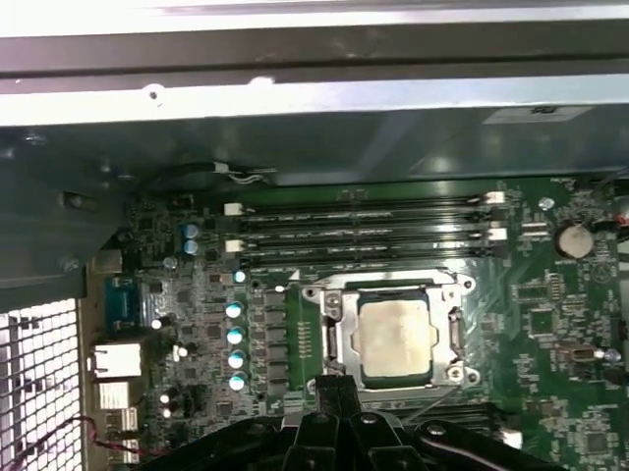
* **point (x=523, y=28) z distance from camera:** 8.3cm.
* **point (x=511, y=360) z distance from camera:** 23.3cm.
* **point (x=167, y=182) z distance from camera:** 19.8cm.
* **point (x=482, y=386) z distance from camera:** 23.2cm.
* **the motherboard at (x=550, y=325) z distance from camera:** 23.4cm.
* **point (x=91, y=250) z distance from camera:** 17.0cm.
